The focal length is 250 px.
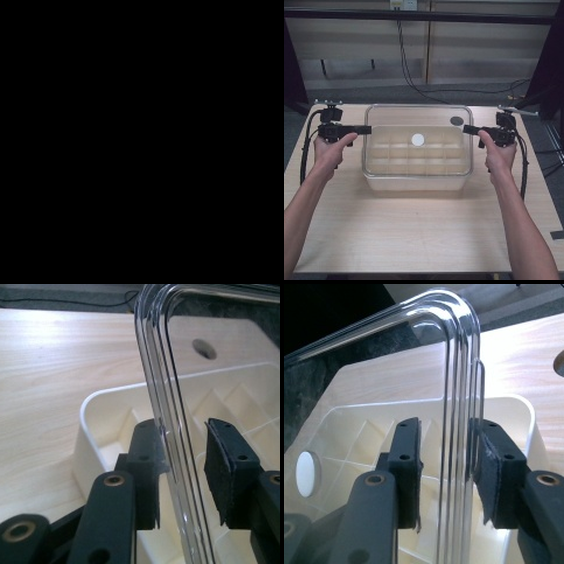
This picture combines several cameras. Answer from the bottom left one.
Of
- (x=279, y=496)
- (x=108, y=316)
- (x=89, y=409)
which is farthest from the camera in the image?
(x=108, y=316)

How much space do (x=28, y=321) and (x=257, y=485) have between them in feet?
1.061

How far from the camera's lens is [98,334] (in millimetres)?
345

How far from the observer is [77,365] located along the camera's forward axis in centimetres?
30.1

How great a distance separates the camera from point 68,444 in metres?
0.241

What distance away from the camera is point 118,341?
35.4 cm

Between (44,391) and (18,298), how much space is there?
1.264 m

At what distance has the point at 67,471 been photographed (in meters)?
0.227

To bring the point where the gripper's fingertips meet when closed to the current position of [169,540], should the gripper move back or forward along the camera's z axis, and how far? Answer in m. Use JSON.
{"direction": "forward", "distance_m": 0.110}

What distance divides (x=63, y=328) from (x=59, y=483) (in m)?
0.206

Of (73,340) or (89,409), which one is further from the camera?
(73,340)

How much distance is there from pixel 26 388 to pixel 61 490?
0.109 meters

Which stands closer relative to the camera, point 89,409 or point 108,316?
point 89,409

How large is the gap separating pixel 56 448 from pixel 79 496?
48 millimetres

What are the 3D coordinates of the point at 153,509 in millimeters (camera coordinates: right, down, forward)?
(4, 27, 80)

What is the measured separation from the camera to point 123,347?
1.149 ft

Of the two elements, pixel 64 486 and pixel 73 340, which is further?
pixel 73 340

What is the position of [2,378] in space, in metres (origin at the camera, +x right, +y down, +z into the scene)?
(-0.132, -0.043, 0.254)

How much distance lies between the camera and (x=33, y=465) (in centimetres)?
21.9

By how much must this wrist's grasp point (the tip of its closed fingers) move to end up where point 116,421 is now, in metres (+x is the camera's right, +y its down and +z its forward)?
(-0.039, -0.010, 0.119)

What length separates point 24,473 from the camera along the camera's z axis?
0.213 m

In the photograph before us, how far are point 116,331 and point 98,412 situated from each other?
0.201 metres

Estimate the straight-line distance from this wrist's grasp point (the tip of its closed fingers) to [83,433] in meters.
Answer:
0.079

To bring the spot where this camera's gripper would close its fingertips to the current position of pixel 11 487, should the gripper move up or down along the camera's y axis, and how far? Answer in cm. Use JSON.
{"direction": "down", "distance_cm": 4.2}

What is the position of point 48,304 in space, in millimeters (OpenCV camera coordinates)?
(-470, -617, 1339)

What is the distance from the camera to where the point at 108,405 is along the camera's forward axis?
0.675 feet

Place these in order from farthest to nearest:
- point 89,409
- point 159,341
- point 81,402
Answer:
1. point 81,402
2. point 89,409
3. point 159,341
